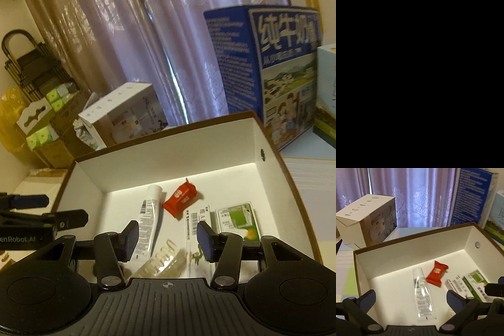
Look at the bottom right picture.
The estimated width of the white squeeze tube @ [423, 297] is 39 mm.
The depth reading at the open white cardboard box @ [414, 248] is 317 mm.
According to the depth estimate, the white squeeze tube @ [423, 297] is 299 mm from the camera.
